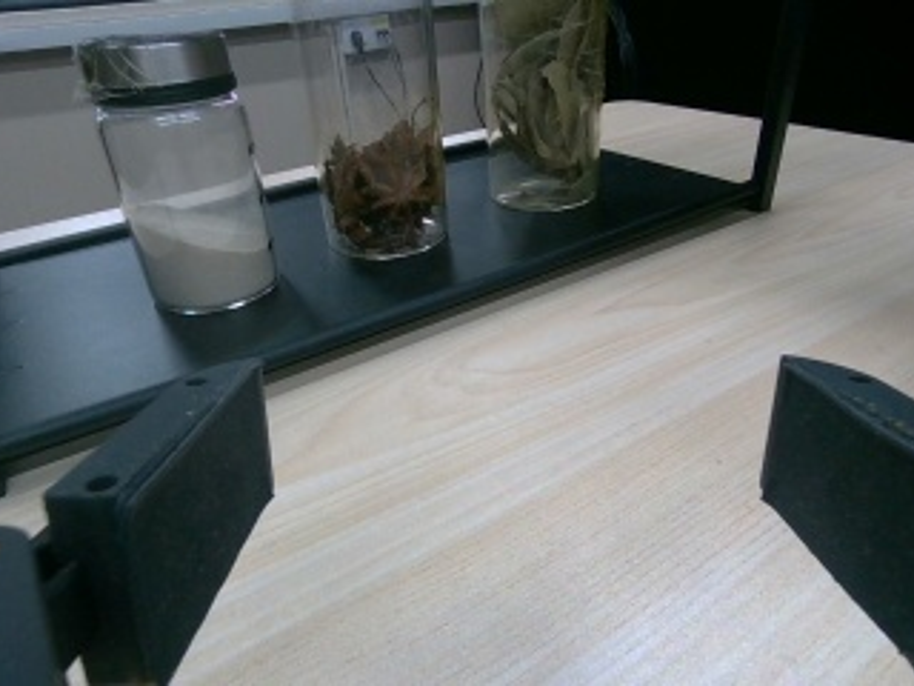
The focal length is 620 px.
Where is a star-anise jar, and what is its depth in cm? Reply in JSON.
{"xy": [369, 50], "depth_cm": 26.3}
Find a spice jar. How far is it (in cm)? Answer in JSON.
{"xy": [158, 78], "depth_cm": 22.3}
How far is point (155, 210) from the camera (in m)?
0.246
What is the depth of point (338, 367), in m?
0.245
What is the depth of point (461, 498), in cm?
18.0
